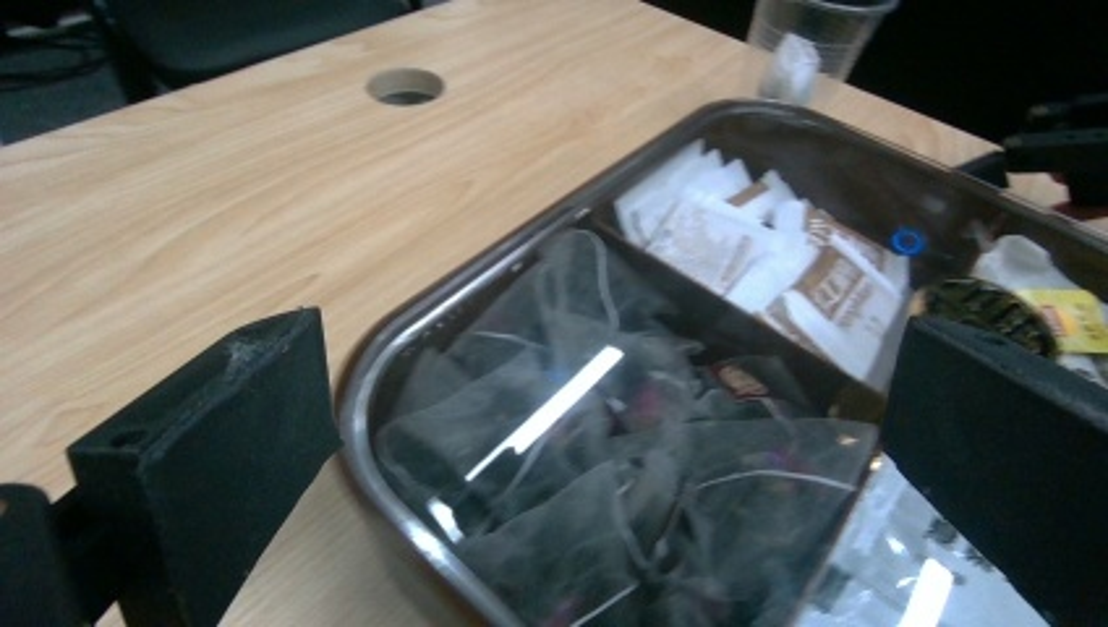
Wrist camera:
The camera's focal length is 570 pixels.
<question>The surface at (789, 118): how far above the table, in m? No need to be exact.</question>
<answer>0.06 meters.</answer>
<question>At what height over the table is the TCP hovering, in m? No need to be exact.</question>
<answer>0.10 meters.</answer>
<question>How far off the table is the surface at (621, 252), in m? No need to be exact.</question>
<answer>0.05 meters.</answer>
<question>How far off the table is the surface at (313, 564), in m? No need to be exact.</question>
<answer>0.00 meters.</answer>
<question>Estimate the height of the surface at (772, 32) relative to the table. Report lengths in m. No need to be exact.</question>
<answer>0.06 meters.</answer>
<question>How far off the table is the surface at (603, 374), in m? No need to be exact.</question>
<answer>0.05 meters.</answer>
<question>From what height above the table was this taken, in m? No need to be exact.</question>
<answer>0.19 meters.</answer>
